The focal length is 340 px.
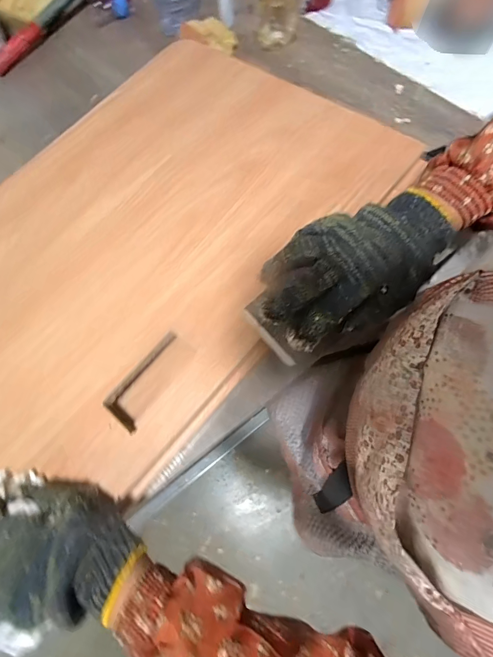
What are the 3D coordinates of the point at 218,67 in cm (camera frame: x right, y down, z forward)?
(-4.2, -35.0, 45.2)

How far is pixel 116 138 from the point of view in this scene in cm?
42.0

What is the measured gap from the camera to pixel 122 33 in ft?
1.850

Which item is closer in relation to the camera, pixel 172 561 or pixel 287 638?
pixel 287 638

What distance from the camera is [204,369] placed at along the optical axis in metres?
0.325

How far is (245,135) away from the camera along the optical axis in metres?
0.427

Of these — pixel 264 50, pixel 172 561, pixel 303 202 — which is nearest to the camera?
pixel 303 202

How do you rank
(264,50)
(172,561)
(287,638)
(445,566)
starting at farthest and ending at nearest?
(172,561), (264,50), (287,638), (445,566)

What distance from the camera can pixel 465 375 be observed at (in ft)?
0.682

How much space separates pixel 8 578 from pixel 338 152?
501mm

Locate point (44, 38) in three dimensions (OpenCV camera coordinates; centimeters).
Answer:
(-36.6, -52.0, 56.8)

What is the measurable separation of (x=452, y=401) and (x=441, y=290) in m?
0.081

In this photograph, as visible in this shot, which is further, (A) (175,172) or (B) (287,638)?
(A) (175,172)

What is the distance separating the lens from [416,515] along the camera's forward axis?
213 millimetres

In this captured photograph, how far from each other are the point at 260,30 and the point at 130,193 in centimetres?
35.3

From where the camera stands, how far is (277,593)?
0.988 metres

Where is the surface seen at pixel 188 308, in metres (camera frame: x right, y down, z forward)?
(-0.062, -0.020, 0.342)

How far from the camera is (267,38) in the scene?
529mm

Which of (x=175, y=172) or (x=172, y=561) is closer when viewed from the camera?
(x=175, y=172)

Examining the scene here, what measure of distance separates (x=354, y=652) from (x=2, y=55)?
0.874 meters

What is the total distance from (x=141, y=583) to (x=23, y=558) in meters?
0.082

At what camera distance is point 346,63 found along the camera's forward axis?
1.731ft
